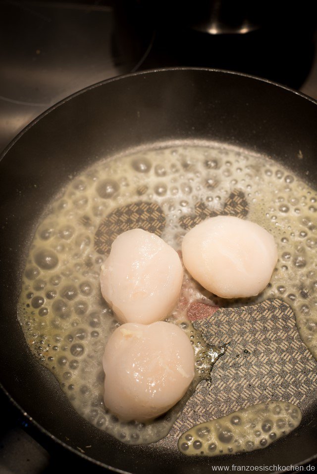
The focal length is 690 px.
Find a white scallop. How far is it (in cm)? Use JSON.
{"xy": [146, 369], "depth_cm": 32.0}
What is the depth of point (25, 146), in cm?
36.7
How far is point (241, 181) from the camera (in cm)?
39.3
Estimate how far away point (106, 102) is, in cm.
38.9
